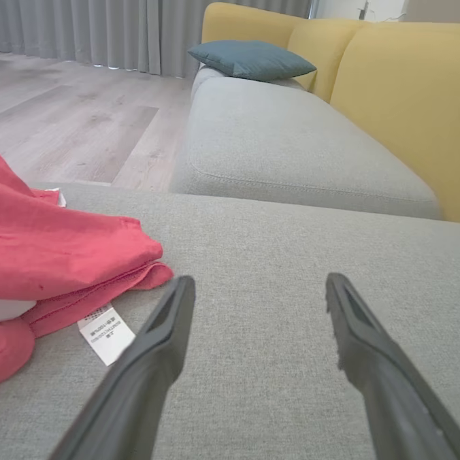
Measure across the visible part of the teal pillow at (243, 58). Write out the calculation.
Real size ≈ 65.1 cm
Edges: (189, 50), (315, 69)
Size in the image = √((315 - 189)² + (69 - 50)²) = 127 px
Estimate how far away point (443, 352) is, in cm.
25.8
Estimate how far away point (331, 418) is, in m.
0.204
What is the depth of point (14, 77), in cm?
226.8
